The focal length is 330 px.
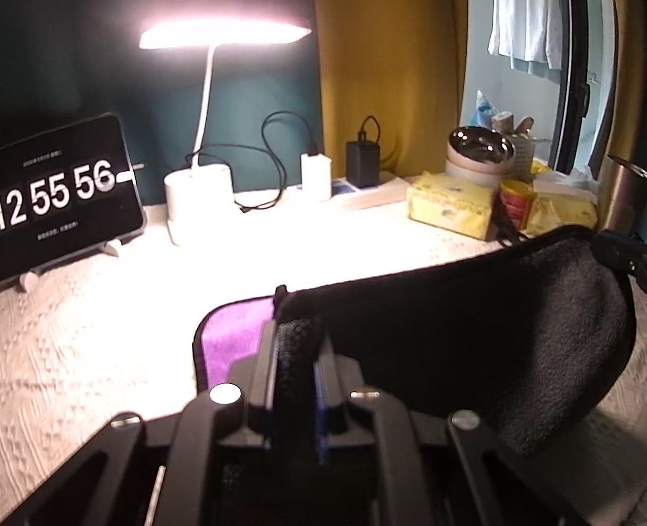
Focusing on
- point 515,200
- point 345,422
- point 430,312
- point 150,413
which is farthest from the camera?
point 515,200

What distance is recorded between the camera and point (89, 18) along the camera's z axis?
0.259m

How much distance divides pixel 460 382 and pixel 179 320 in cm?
24.8

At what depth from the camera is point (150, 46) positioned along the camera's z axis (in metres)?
0.201

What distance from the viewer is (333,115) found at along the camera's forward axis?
0.489 meters

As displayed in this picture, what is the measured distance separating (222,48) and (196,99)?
3.25 inches

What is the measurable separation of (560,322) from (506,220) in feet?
1.127

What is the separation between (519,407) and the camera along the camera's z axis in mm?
126

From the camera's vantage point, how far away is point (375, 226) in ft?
1.443

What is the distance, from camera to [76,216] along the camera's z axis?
332mm

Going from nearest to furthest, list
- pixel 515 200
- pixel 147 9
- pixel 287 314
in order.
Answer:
1. pixel 287 314
2. pixel 147 9
3. pixel 515 200

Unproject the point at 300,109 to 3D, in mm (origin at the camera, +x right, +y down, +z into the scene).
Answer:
(-31, -230, 450)

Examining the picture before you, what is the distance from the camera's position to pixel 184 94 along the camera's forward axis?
381mm

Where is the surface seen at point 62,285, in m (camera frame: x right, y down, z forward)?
(-0.313, 0.031, 0.300)

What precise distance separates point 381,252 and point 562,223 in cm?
29.3

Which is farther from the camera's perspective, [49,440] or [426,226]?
[426,226]

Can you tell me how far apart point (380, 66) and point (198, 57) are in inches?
10.88

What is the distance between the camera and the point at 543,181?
458 millimetres

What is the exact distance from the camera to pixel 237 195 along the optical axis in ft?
1.627

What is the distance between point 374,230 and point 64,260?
16.91 inches

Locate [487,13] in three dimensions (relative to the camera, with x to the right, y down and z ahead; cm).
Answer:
(121.8, -172.0, 156.6)

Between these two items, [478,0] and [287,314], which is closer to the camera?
[287,314]

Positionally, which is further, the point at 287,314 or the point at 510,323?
the point at 510,323
